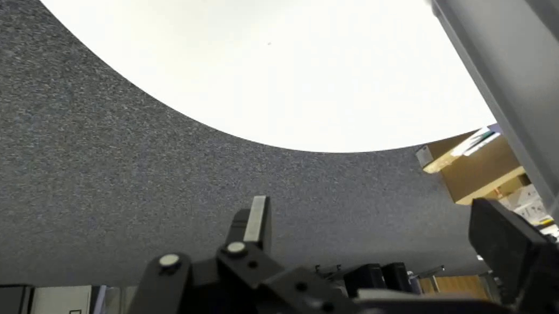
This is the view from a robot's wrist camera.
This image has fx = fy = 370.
- Tell me if the point at (8,73) is beyond 0.6 metres from the camera. Yes or no?
- yes
- Tell me if the point at (326,196) is beyond 5.9 metres from the camera. Yes or no?
- no
- Tell me if the point at (375,114) is beyond 0.4 metres from the camera. Yes or no?
- yes
- Tell me if the point at (38,14) is beyond 0.82 metres from the camera. Yes or no?
- yes
- Tell me if the point at (557,208) is beyond 0.6 metres from the camera. Yes or no?
- no
- Tell me if the point at (111,184) is beyond 1.1 metres from the camera. Yes or no?
- yes
- Estimate the distance that separates the point at (111,184) and the point at (8,73). Roughly is fine. Answer in a sentence.
- My estimate is 0.9 metres.
